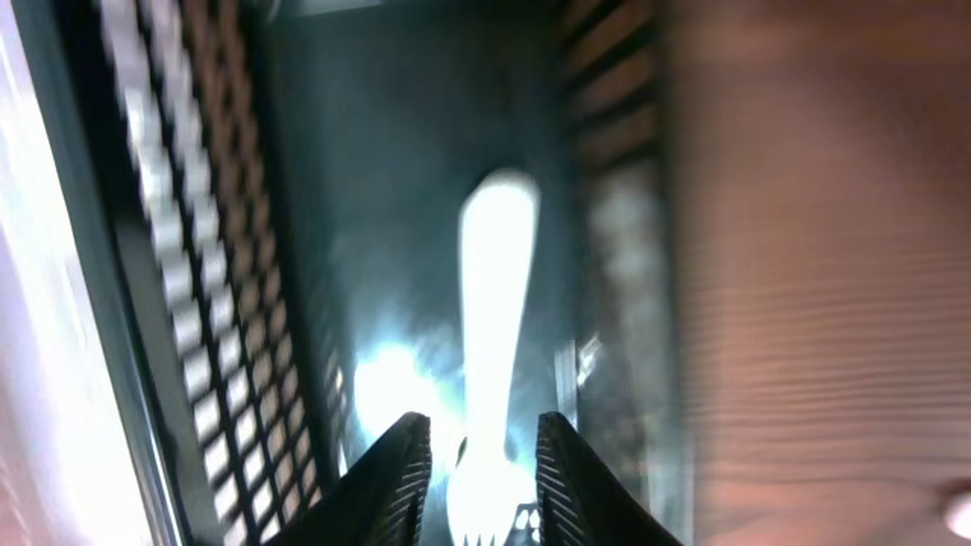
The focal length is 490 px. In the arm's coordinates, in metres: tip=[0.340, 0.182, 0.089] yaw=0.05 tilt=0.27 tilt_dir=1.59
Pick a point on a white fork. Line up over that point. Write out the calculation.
White fork: at (490, 486)
Spot straight below the gripper: (479, 320)
Error right in the image ≈ 0.005 m
Error up in the image ≈ -0.072 m
Image right, in the arm's axes = (cos(yaw), sin(yaw)) = (cos(0.05), sin(0.05)) = (0.999, 0.050)
Image up, in the arm's axes = (-sin(yaw), cos(yaw)) = (-0.050, 0.999)
Move = error right × image right + error up × image up = 0.005 × (0.999, 0.050) + (-0.072) × (-0.050, 0.999) = (0.009, -0.072) m
Target = tip + move = (0.340, 0.182) + (0.009, -0.072) = (0.349, 0.110) m
Length of the move = √(0.009² + (-0.072)²) = 0.073 m
Lined up before the move (within 0.02 m)? 0.073 ≥ 0.02, so no
